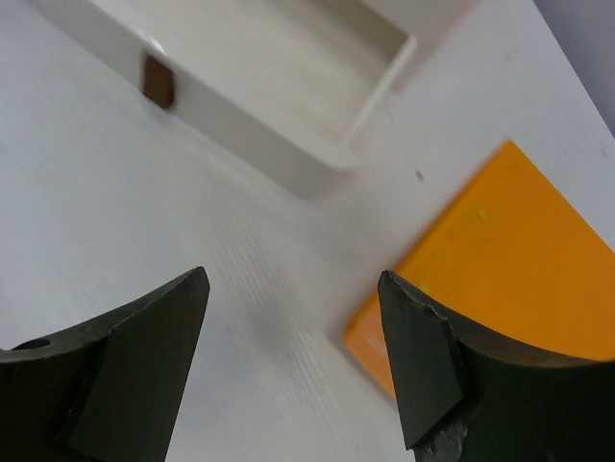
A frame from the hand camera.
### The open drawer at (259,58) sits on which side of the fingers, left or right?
Left

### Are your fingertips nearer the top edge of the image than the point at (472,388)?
Yes

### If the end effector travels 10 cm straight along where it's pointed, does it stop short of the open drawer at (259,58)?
Yes

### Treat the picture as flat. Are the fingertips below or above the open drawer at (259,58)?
Below

